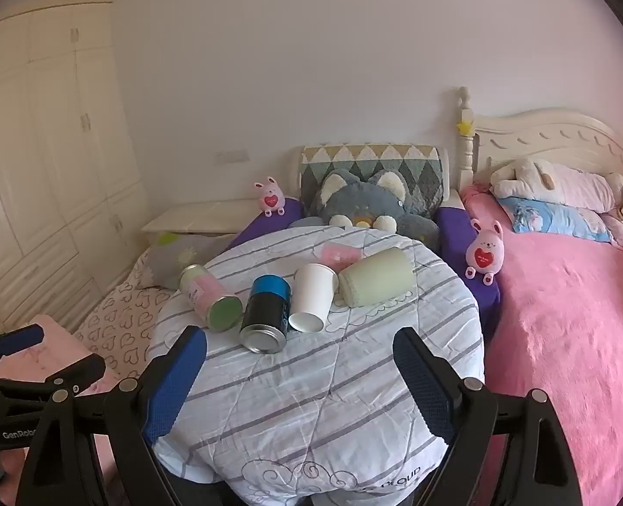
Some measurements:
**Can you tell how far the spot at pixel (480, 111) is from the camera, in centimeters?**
Estimated at 98.0 centimeters.

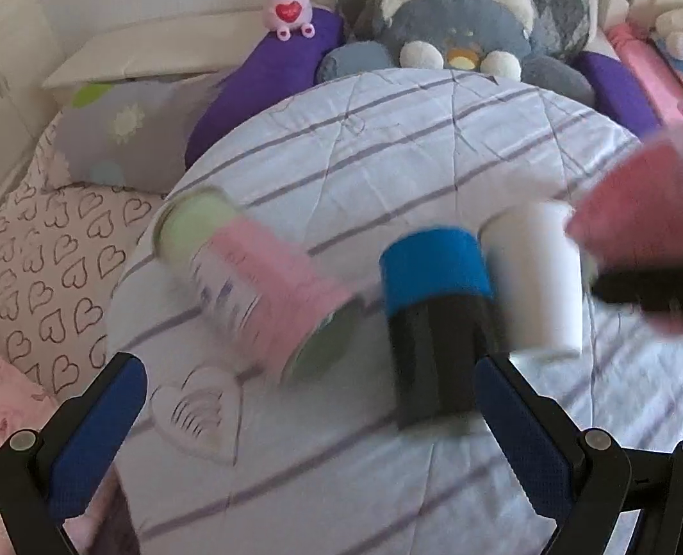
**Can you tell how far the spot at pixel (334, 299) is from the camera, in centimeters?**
Estimated at 20.4 centimeters.

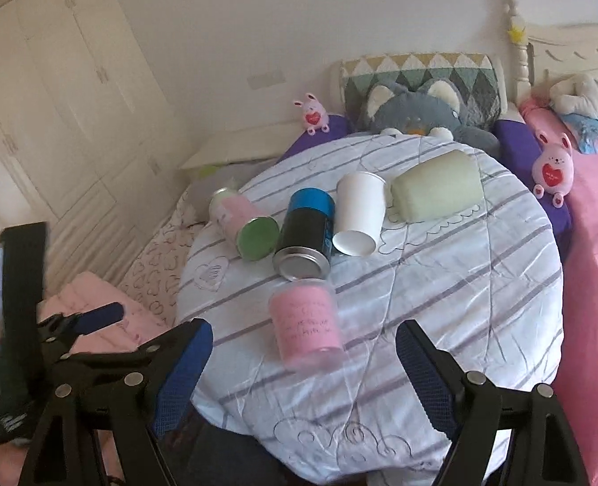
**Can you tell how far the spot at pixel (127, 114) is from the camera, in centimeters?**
Estimated at 155.3 centimeters.

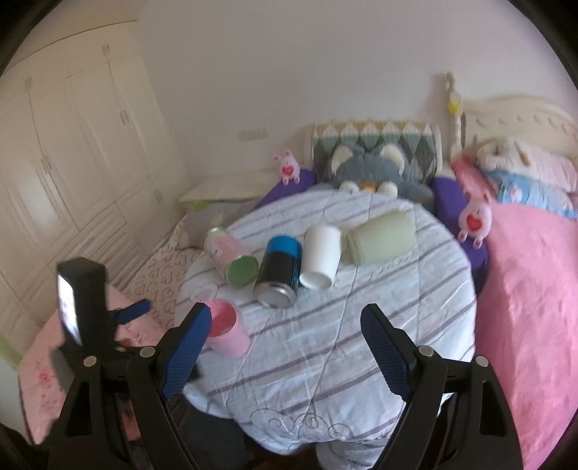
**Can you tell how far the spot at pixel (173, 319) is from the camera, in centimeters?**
Estimated at 94.1 centimeters.

